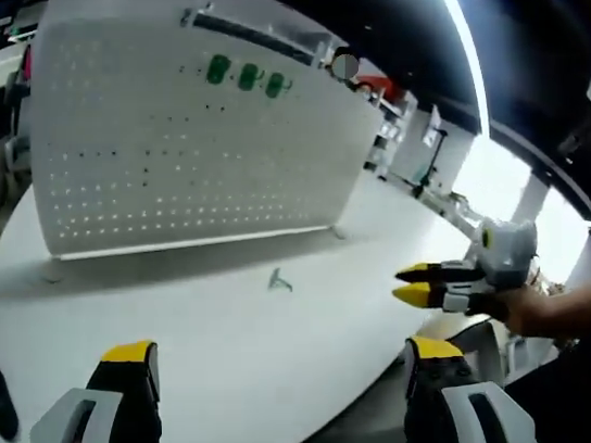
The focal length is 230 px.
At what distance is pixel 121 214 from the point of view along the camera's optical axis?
0.288 m

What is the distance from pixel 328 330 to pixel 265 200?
27.9 centimetres

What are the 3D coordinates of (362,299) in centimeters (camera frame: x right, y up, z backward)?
(14.1, -15.9, -44.8)

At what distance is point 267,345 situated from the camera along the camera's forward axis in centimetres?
28.9

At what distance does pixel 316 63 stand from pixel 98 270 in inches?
114.36

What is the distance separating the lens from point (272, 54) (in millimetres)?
296

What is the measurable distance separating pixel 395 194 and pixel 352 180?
114.1 centimetres

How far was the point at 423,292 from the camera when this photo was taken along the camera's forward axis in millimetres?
232

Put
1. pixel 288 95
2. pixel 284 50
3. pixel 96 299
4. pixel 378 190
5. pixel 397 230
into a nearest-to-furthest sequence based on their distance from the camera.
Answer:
pixel 96 299, pixel 288 95, pixel 397 230, pixel 378 190, pixel 284 50

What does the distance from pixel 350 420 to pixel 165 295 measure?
1.053 ft

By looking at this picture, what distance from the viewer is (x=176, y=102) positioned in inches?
10.17

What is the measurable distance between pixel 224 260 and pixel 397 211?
1058mm

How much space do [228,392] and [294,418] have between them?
0.285 feet

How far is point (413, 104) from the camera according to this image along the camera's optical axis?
4211 millimetres

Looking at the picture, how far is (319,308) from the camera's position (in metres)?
0.386

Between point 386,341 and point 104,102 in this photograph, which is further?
point 386,341

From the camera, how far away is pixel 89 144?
0.670 feet

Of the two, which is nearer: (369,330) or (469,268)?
(469,268)

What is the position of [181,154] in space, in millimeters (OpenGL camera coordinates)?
(-169, 103, -309)

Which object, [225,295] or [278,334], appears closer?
[278,334]

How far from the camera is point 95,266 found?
0.268m

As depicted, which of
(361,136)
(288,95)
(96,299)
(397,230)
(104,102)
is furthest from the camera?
(397,230)

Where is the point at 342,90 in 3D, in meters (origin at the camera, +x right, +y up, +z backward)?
(0.102, 0.273, -0.421)
